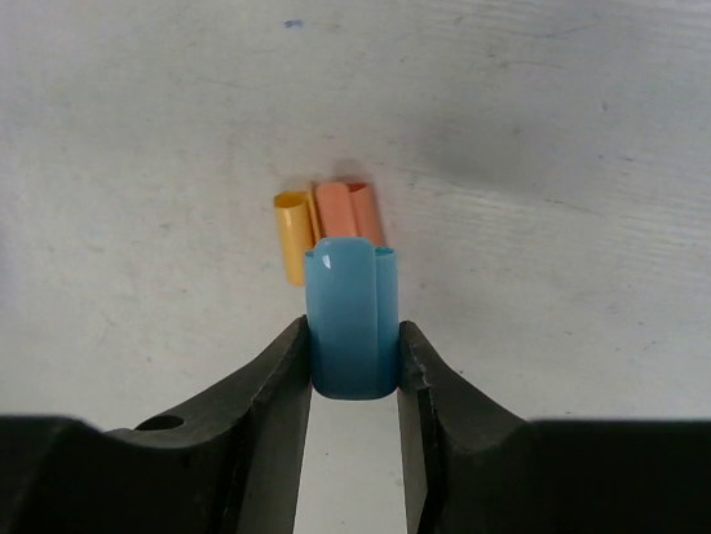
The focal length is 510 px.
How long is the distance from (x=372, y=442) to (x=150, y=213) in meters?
0.178

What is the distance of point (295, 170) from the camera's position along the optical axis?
0.230 metres

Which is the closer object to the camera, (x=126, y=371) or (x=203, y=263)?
(x=203, y=263)

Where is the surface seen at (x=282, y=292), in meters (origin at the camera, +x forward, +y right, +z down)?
(0.265, -0.038, 0.013)

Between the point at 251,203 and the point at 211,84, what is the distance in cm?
5.6

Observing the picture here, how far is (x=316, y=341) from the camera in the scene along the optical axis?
12.9 centimetres

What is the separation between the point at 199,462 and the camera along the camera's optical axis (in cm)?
5.3

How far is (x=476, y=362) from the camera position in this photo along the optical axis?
241 millimetres

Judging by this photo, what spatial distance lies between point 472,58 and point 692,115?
0.252 feet

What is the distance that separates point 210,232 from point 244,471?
21.1cm

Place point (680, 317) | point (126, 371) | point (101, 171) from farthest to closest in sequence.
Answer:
point (126, 371), point (101, 171), point (680, 317)

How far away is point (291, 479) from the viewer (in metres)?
0.102

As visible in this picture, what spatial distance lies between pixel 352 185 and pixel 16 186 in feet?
0.706

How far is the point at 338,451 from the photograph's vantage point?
30.7 cm

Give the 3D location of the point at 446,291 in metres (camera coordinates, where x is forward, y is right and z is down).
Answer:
(0.229, 0.042, 0.011)

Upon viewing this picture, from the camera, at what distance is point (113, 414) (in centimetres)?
37.9

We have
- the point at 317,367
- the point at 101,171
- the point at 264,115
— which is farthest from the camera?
the point at 101,171

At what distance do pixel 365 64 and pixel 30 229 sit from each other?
0.795 ft

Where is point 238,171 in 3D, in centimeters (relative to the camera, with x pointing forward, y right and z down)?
(24.2, -5.5, -4.5)

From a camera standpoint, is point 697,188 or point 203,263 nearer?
point 697,188

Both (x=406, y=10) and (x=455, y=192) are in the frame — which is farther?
(x=455, y=192)

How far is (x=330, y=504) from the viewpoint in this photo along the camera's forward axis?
335 millimetres

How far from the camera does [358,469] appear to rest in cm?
30.7
